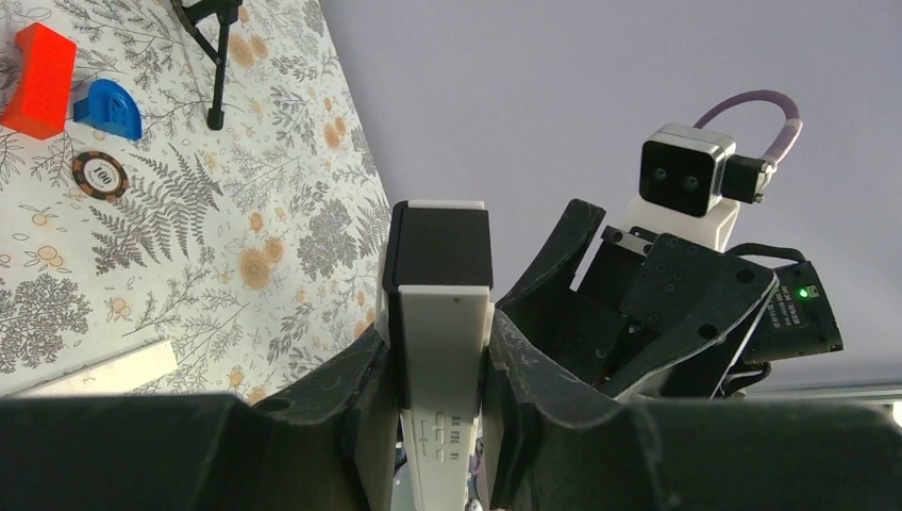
Is the round chip situated within 7 inches of the tips of the gripper's fingers, straight-line? Return a boolean. false
Which horizontal direction should the red block at <35, 111> be moved so that it is in the centre of the image, not off to one side? right
